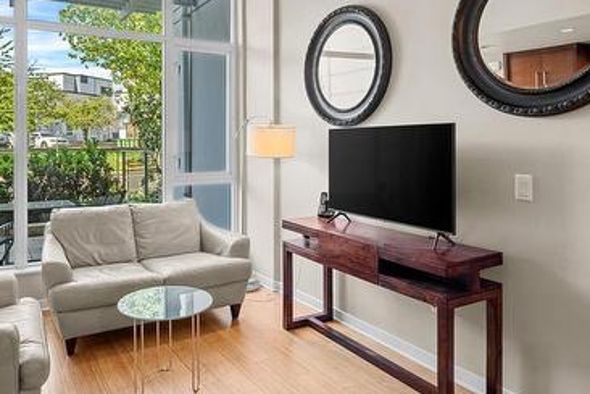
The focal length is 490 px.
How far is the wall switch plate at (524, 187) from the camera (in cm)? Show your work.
Edges: (523, 173), (523, 201)
Physical size ≈ 13.7 cm
Size in pixels = 201 - 173 = 28 px
Distance from the camera = focal length × physical size / size in pixels = 490 × 13.7 / 28 = 239.8 cm
